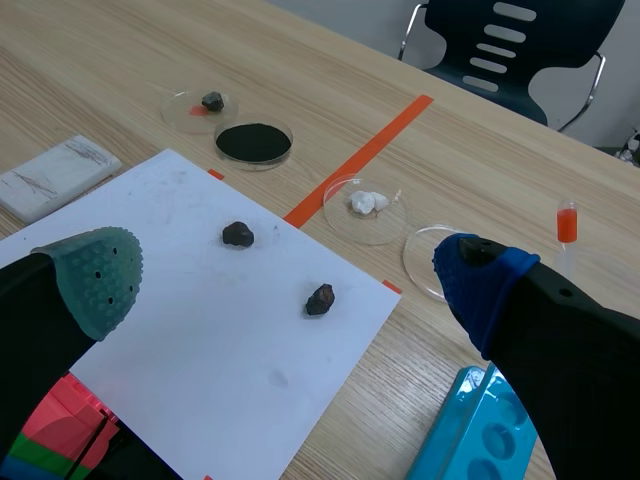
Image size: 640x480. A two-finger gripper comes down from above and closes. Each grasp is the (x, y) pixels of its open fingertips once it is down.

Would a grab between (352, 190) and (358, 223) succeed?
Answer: Yes

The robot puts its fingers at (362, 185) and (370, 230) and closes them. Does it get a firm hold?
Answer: Yes

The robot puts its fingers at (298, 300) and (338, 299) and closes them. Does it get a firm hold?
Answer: Yes

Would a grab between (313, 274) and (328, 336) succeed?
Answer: Yes

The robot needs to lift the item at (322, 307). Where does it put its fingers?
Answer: [[296, 297], [343, 310]]

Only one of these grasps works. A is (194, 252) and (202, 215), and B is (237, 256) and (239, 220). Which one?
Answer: B

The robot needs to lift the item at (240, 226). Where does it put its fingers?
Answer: [[232, 264], [245, 213]]

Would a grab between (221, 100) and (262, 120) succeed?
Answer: No

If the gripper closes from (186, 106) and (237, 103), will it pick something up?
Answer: Yes

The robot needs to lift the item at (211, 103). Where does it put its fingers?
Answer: [[192, 98], [234, 116]]

